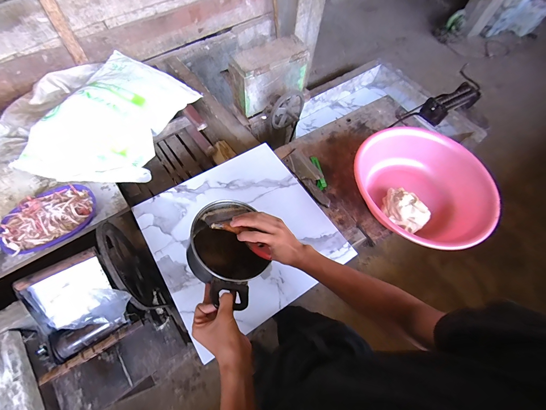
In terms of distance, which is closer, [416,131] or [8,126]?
[416,131]

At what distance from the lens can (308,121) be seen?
219.8 cm

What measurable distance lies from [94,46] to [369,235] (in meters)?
1.601

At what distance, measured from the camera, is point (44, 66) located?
1.227 m

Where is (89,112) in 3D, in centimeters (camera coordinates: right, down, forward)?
(-72.1, -36.4, 100.2)

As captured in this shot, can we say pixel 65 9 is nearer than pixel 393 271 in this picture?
Yes

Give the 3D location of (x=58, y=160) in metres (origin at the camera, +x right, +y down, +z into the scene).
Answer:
(-0.819, -0.169, 0.970)

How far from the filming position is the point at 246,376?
15.22 inches

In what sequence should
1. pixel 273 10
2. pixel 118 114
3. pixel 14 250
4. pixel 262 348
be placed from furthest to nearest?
1. pixel 273 10
2. pixel 262 348
3. pixel 118 114
4. pixel 14 250

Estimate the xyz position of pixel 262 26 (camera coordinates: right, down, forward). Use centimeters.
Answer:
(-7.3, -128.3, 183.6)

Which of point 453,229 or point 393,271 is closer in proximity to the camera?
point 453,229

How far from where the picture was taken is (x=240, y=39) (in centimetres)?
178.2

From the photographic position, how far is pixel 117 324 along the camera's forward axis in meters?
0.622

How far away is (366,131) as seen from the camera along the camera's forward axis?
3.363 feet

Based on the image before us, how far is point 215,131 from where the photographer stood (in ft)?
4.680

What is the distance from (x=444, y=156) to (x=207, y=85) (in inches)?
63.57

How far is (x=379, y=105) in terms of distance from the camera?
1.098m

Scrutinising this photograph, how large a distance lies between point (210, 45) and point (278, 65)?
0.872 m

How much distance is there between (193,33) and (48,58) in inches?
31.35

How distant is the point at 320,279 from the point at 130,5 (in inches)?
64.28

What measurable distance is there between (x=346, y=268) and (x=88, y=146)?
1.076 meters

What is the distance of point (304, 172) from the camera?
88.9cm

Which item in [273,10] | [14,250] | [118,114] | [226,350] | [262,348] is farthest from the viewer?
[273,10]
